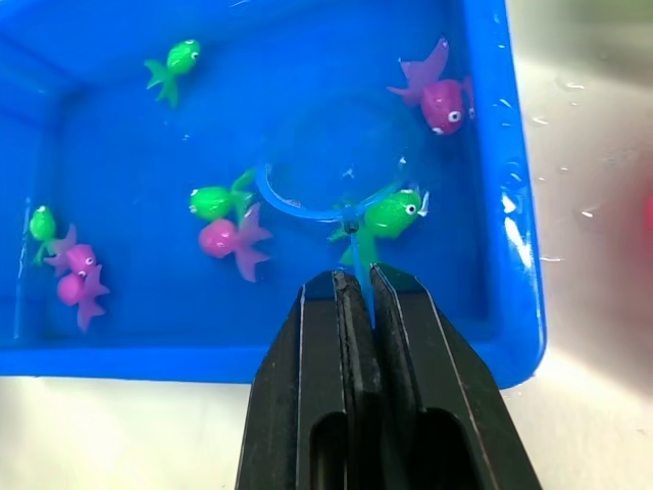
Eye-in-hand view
> Verify: the surface at 272,182 has smaller depth from the camera than the surface at 498,216. (yes/no)
no
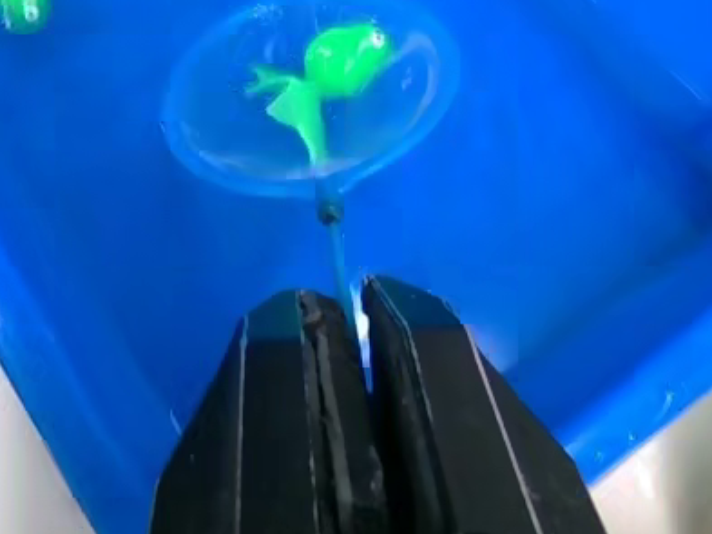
> Verify: the green fish located at 323,71 has smaller depth from the camera than the surface at 330,466. (yes/no)
no
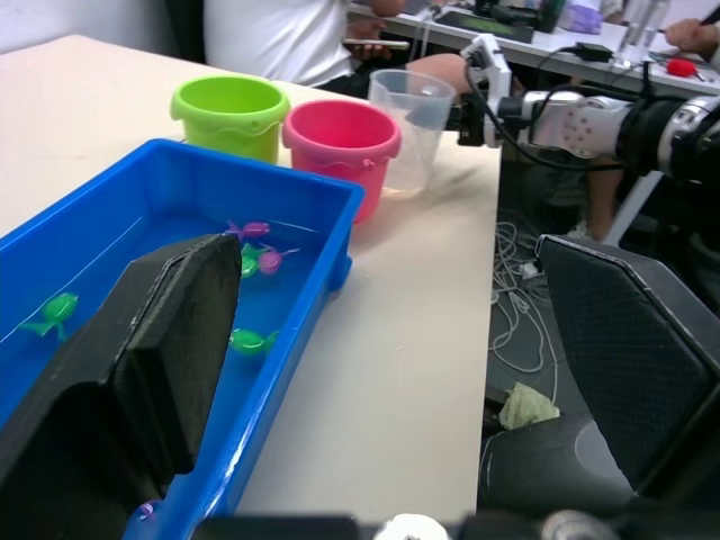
> Verify: the surface at 667,142 has smaller depth from the camera than the white shirt located at 282,39. (yes/no)
yes
